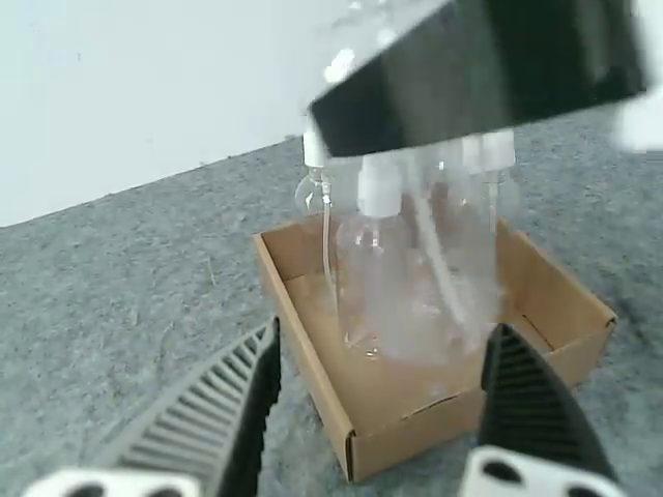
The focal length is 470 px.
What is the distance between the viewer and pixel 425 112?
78mm

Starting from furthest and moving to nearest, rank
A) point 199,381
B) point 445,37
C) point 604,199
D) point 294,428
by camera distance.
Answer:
point 604,199 → point 294,428 → point 199,381 → point 445,37

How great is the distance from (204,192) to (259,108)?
0.123 meters

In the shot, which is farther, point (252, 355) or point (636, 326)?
point (636, 326)

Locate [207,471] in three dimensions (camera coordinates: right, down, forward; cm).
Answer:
(-2.0, 3.6, 7.7)

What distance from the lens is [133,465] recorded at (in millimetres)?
76

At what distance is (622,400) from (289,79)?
1.286 ft

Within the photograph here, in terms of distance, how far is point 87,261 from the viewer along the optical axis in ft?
1.156

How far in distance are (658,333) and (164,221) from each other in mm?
348

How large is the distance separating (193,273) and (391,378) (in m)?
0.156

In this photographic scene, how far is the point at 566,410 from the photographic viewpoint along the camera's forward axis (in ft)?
0.290

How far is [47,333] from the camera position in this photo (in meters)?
0.303

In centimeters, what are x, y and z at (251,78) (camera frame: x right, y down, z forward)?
(-7.7, -17.1, 45.5)

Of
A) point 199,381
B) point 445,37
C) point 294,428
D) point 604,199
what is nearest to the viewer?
point 445,37

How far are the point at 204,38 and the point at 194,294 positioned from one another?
0.240 meters

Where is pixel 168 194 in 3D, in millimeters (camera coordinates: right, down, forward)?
(-143, -53, 412)

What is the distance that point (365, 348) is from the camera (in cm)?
28.9

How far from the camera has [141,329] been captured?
0.297 m

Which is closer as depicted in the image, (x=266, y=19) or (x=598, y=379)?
(x=598, y=379)

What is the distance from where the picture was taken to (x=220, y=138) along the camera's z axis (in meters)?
0.484

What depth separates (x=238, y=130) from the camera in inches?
19.19
